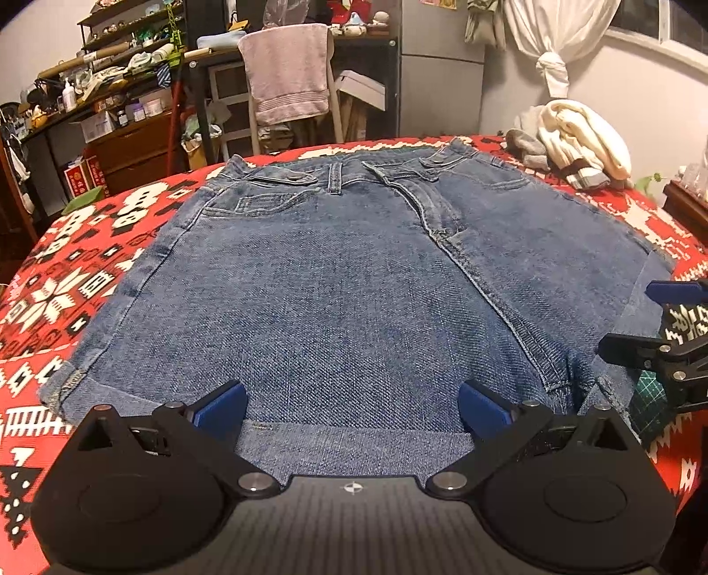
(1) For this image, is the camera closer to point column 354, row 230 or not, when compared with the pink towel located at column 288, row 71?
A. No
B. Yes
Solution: B
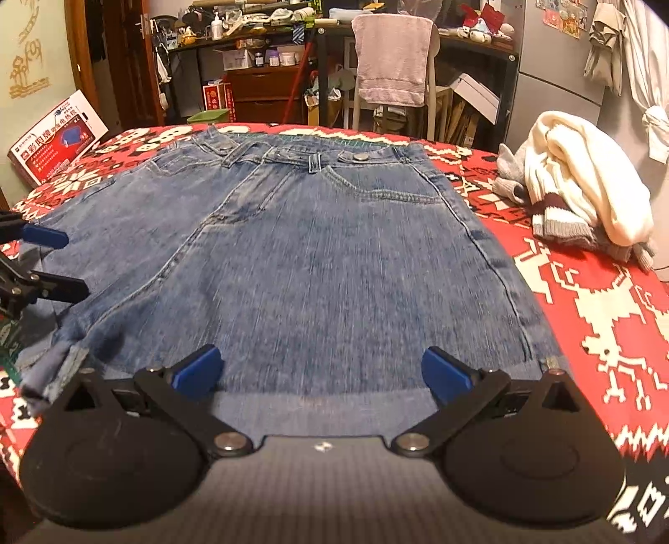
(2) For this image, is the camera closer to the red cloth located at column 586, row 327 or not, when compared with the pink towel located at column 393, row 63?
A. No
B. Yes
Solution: B
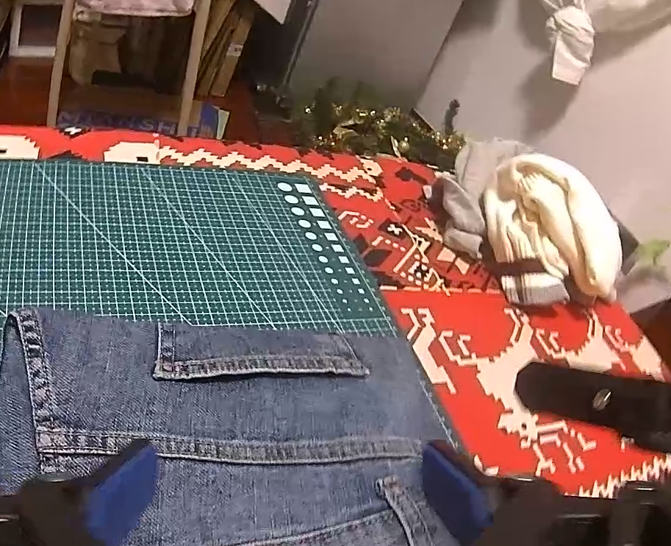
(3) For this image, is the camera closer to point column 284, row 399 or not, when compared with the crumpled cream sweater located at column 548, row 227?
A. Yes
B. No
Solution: A
